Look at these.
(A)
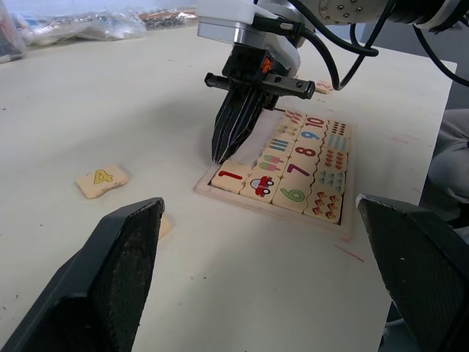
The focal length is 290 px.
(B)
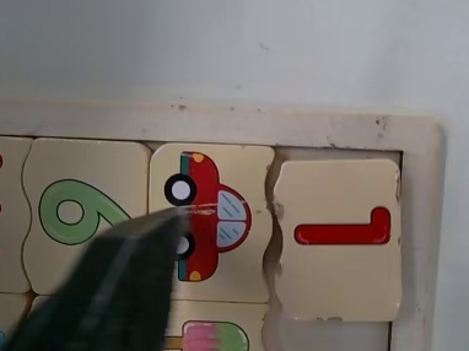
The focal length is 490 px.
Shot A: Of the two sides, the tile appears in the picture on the left.
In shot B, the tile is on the right.
